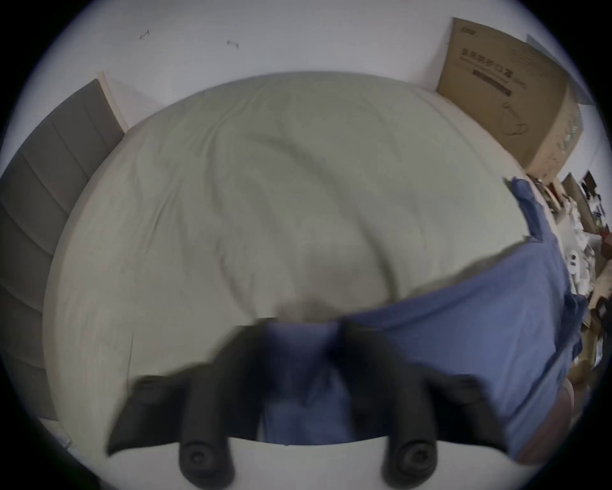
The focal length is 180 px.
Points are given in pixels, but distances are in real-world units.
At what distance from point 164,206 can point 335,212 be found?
18.5 cm

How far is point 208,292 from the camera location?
0.119 meters

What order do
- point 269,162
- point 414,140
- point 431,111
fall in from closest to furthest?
point 269,162 → point 414,140 → point 431,111

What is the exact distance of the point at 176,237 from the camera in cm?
14.2

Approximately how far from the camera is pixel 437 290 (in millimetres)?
115

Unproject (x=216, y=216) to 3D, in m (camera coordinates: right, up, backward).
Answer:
(-0.081, 0.027, -0.150)

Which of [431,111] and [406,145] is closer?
[406,145]

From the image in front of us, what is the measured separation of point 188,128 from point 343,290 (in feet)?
1.301

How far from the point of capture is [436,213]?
14.8cm

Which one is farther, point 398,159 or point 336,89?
point 336,89

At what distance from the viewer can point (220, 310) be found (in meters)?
0.114

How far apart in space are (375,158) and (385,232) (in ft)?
0.332

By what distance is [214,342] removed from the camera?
0.103 m

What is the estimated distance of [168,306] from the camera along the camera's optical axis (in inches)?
4.45

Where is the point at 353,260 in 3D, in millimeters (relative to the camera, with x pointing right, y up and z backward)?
(34, -10, -128)

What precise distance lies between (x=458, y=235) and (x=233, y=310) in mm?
208

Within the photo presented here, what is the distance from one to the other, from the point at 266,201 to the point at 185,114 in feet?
1.415

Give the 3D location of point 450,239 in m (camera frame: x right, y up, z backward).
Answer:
(0.134, 0.006, -0.135)

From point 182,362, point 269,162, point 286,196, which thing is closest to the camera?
point 182,362

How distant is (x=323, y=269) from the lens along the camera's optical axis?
12.6cm

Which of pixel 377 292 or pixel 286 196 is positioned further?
pixel 286 196

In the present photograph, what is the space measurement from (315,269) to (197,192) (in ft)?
0.487

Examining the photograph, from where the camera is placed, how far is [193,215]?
0.152 meters
